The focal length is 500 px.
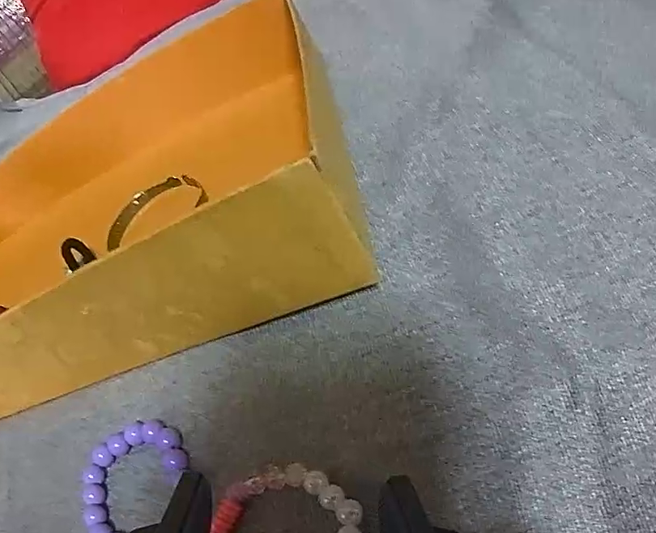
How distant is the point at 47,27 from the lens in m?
0.678

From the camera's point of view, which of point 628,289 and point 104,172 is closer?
point 628,289

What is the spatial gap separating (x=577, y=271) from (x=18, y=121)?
68.7 centimetres

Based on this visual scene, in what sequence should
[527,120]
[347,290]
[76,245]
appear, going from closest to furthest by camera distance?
[347,290]
[527,120]
[76,245]

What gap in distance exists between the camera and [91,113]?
0.314 meters

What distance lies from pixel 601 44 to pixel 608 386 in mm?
202

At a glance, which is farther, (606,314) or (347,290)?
(347,290)

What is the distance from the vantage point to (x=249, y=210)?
0.488 feet

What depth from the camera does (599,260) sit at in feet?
0.515

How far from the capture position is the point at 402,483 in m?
0.104

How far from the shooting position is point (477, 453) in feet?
0.440

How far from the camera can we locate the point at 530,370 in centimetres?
14.4

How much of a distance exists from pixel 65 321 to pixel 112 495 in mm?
73

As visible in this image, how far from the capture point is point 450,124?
228mm

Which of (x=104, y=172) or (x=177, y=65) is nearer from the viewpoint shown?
(x=177, y=65)

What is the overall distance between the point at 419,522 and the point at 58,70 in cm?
82.9

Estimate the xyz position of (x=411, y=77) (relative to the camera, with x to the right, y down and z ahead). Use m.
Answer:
(0.047, -0.107, 0.264)

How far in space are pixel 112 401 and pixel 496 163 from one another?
0.646 ft

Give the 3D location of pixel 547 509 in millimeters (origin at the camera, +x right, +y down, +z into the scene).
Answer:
(62, 64, 116)

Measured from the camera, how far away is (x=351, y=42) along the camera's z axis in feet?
1.039

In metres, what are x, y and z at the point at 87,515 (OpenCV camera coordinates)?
(-0.094, 0.095, 0.160)

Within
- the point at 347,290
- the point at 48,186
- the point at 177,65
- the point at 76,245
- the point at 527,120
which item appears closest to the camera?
the point at 347,290

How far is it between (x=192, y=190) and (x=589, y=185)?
19.7 cm
